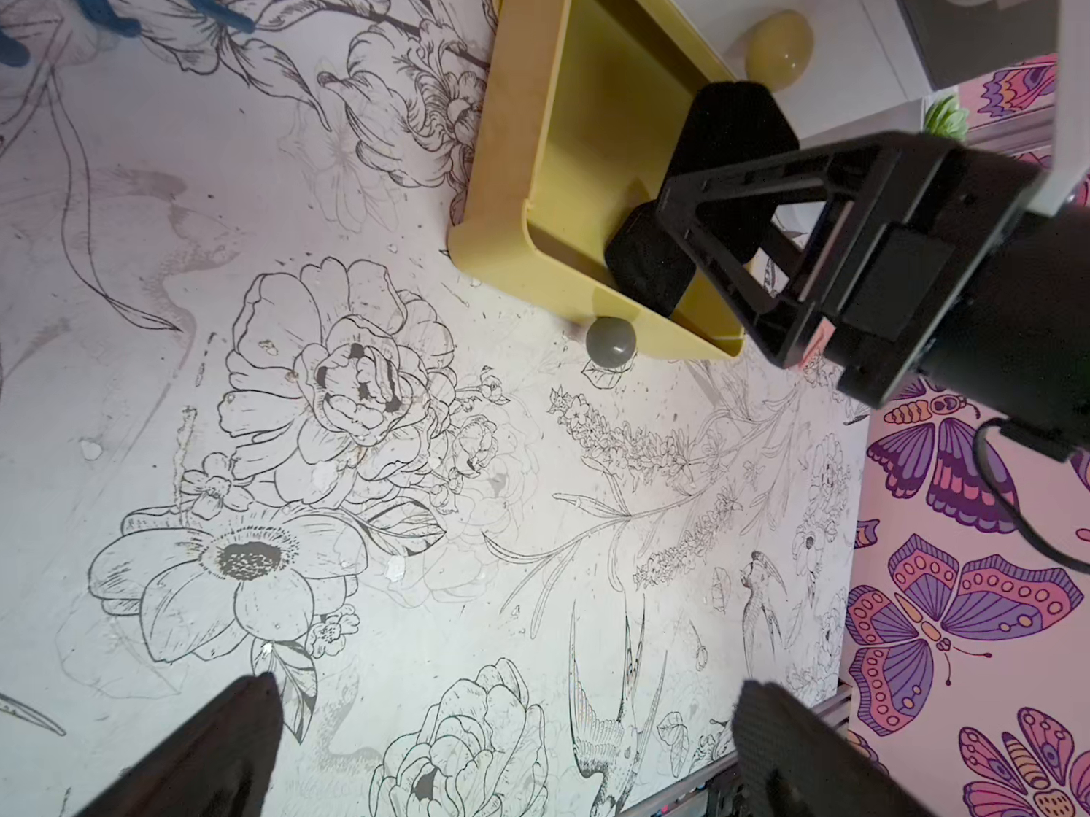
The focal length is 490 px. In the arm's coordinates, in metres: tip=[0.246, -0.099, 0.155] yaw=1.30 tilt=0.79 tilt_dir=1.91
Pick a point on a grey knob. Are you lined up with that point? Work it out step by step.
Grey knob: pixel (609, 341)
Spot straight below the gripper: (287, 542)
Gap right in the picture ≈ 0.159 m
Gap up in the picture ≈ 0.087 m
Picture right, in the arm's axes = (cos(yaw), sin(yaw)) = (cos(1.30), sin(1.30)) = (0.267, 0.964)
Picture up, in the arm's axes = (-sin(yaw), cos(yaw)) = (-0.964, 0.267)
Move = gap right × picture right + gap up × picture up = 0.159 × (0.267, 0.964) + 0.087 × (-0.964, 0.267) = (-0.041, 0.177) m
Goal = tip + move = (0.246, -0.099) + (-0.041, 0.177) = (0.205, 0.078) m
Distance to move = √((-0.041)² + 0.177²) = 0.182 m
Lined up (within 0.02 m)? 0.182 ≥ 0.02, so no
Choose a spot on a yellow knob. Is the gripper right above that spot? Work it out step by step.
Yellow knob: pixel (779, 41)
Spot straight below the gripper: (287, 542)
Gap right in the picture ≈ 0.185 m
Gap up in the picture ≈ 0.209 m
Picture right, in the arm's axes = (cos(yaw), sin(yaw)) = (cos(1.30), sin(1.30)) = (0.267, 0.964)
Picture up, in the arm's axes = (-sin(yaw), cos(yaw)) = (-0.964, 0.267)
Move = gap right × picture right + gap up × picture up = 0.185 × (0.267, 0.964) + 0.209 × (-0.964, 0.267) = (-0.152, 0.234) m
Goal = tip + move = (0.246, -0.099) + (-0.152, 0.234) = (0.094, 0.135) m
Distance to move = √((-0.152)² + 0.234²) = 0.279 m
Lined up (within 0.02 m)? 0.279 ≥ 0.02, so no
